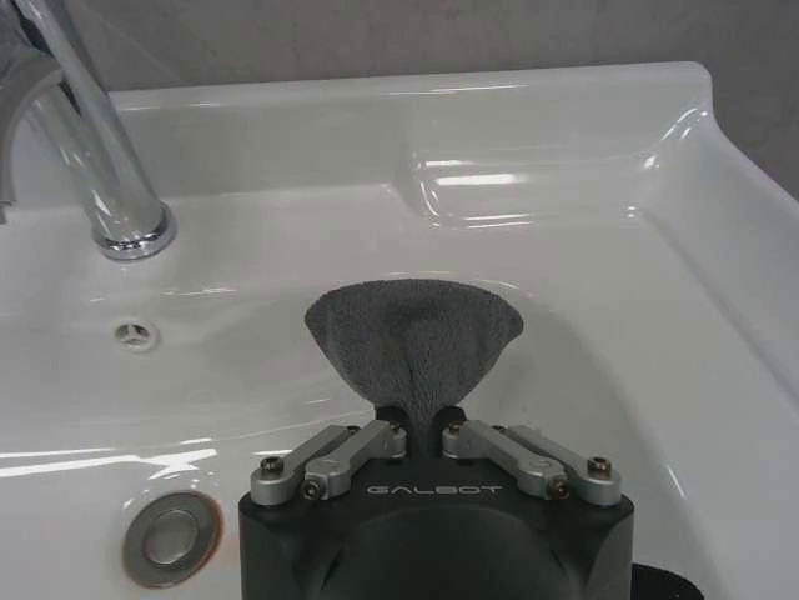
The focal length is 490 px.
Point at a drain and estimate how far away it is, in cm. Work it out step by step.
Location: (170, 540)
Edge pixels: (152, 503), (189, 575)
Apparent size = √((189 − 152)² + (575 − 503)²) = 81 px
Actual size ≈ 5.5 cm
Depth = focal length × actual size / apparent size = 490 × 5.5 / 81 = 33.3 cm
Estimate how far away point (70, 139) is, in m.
0.245
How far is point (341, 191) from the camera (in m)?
0.350
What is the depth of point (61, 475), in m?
0.327
